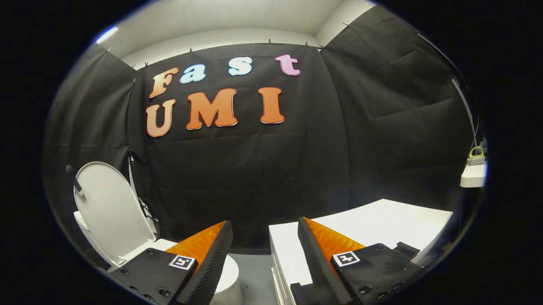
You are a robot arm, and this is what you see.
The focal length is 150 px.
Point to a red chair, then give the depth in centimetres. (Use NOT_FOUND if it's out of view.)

NOT_FOUND

